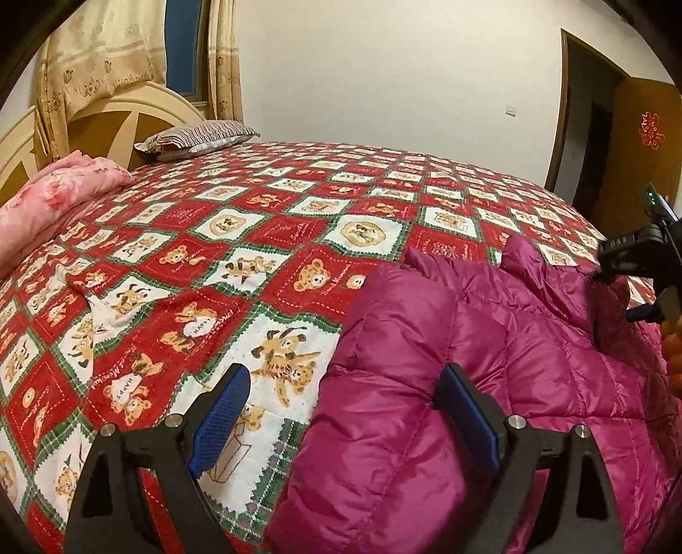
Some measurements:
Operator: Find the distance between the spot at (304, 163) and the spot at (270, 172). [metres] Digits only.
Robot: 0.110
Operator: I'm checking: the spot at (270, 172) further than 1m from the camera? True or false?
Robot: false
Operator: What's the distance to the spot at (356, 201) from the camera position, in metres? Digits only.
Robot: 0.376
